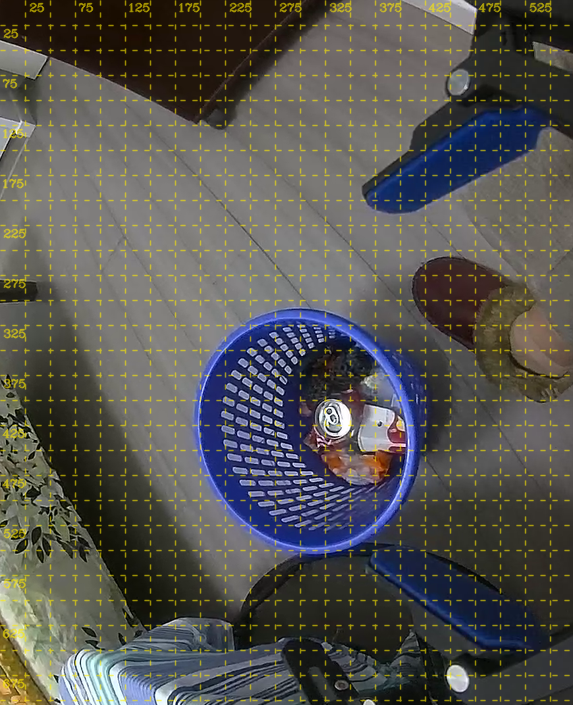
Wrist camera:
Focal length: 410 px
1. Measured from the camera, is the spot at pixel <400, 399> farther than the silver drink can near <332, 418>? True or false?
false
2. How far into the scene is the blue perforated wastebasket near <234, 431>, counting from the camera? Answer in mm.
510 mm
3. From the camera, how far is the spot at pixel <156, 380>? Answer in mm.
855 mm
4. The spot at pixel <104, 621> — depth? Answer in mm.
592 mm
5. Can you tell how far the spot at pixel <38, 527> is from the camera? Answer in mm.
638 mm
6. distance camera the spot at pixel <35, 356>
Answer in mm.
1141 mm
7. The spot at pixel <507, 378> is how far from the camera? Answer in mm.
449 mm
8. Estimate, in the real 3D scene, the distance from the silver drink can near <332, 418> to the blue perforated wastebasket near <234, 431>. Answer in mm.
132 mm
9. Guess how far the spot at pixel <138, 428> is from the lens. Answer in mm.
888 mm
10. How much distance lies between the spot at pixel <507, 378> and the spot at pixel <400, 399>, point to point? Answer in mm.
199 mm
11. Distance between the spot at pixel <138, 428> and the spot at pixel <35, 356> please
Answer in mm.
563 mm
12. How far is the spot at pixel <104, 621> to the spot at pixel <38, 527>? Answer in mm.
228 mm
